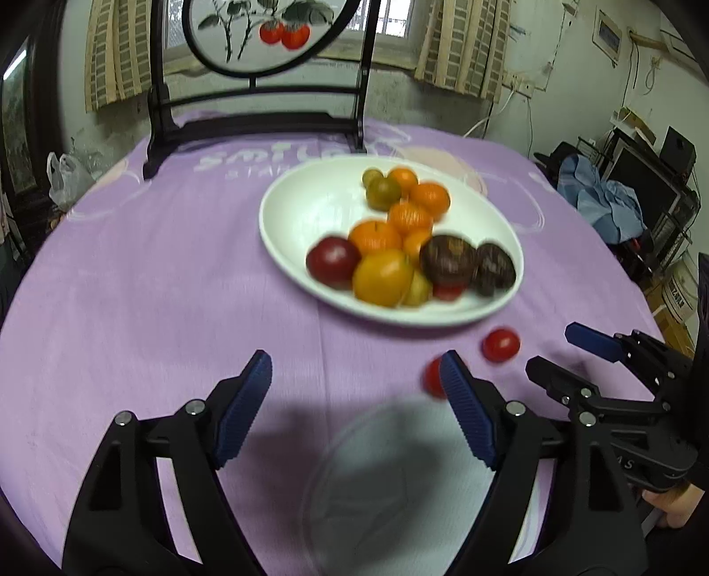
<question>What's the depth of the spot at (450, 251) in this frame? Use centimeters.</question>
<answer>Around 17.8 cm.</answer>
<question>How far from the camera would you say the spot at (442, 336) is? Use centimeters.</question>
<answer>About 19.7 cm from the camera.</answer>
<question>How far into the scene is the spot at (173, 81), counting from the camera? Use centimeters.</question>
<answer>65.0 cm from the camera.</answer>
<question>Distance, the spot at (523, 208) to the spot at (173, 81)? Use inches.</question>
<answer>Around 46.7 in.</answer>
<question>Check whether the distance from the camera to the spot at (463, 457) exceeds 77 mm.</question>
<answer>Yes</answer>
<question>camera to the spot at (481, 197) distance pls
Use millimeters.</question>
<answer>293 mm from the camera.</answer>
